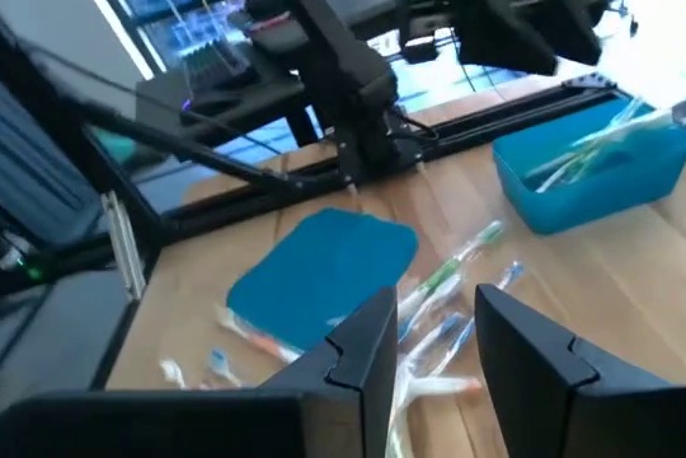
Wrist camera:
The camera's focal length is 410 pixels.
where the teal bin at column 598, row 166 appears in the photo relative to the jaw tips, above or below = above
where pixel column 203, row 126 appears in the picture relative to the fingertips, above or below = above
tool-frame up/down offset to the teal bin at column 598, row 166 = down by 3.7 cm
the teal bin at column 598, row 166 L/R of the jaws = right
